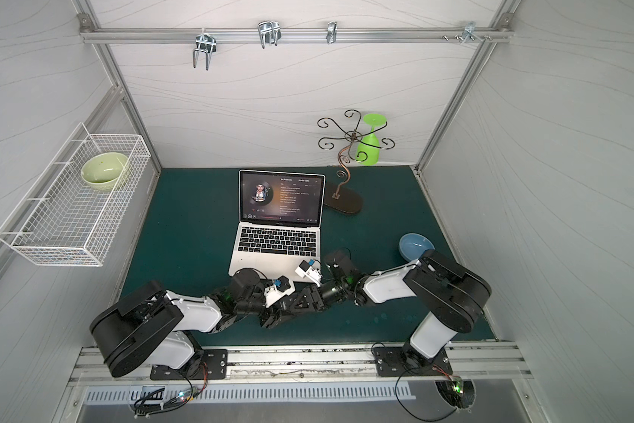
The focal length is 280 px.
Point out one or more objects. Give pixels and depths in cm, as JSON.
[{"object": "green ceramic bowl", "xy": [101, 172], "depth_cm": 74.8}, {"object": "white wire basket", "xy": [94, 183], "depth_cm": 67.1}, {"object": "green plastic goblet", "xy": [368, 145], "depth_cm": 86.1}, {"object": "silver laptop", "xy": [280, 231], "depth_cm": 101.9}, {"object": "white slotted cable duct", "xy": [288, 392], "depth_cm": 71.6}, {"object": "brown copper cup holder stand", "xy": [355, 137], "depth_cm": 88.7}]
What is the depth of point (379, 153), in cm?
99.4
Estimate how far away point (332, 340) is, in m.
0.795
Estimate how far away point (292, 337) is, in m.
0.805
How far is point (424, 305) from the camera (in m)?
0.505
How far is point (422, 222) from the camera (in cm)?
107.1
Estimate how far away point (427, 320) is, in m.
0.566
